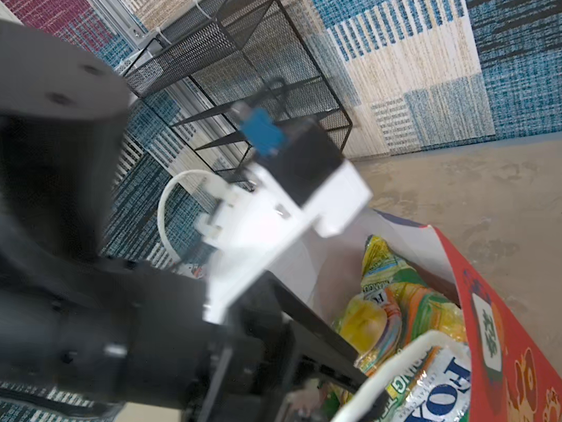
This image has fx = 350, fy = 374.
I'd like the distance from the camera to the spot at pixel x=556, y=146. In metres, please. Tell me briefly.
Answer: About 0.488 m.
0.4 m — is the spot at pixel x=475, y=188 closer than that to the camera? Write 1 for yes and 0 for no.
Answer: 0
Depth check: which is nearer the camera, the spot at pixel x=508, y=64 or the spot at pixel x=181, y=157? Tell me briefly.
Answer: Closer: the spot at pixel x=508, y=64
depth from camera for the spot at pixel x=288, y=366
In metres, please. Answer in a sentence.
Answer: It's about 0.142 m away.
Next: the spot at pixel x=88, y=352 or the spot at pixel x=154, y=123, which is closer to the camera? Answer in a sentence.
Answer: I'd say the spot at pixel x=88, y=352.
